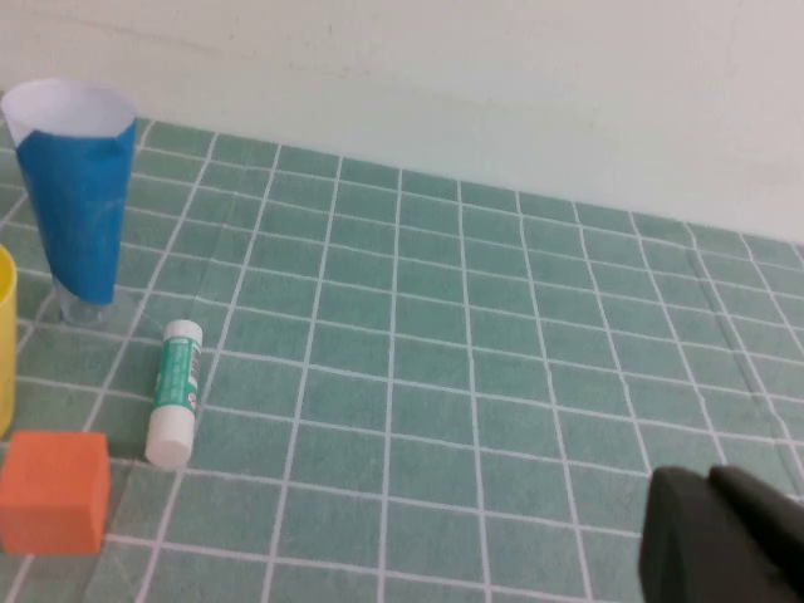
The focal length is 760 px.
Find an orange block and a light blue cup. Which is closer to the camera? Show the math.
Orange block: pixel (57, 474), depth ≈ 29.5 cm
Light blue cup: pixel (70, 128), depth ≈ 35.0 cm
Depths: 29.5 < 35.0
Answer: orange block
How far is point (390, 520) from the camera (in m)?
0.353
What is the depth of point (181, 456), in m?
0.345
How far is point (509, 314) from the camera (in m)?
0.493
